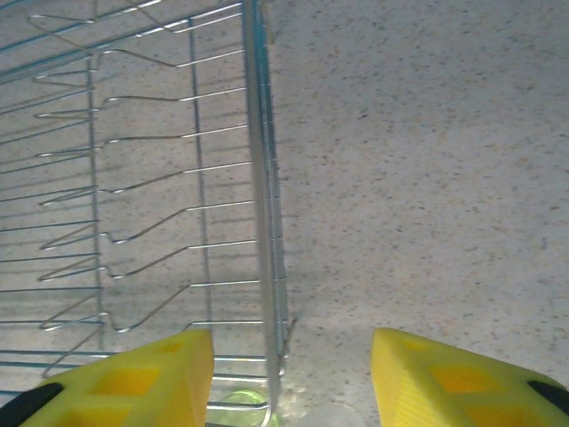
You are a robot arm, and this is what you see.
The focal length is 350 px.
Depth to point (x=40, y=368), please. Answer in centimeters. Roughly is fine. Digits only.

36

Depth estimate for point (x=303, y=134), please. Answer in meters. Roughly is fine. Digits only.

0.28

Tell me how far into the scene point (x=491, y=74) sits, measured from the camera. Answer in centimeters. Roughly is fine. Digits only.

24

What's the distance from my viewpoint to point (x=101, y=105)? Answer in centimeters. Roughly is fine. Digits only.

35

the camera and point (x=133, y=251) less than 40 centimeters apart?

Yes.

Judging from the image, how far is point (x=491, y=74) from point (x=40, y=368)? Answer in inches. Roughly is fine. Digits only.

19

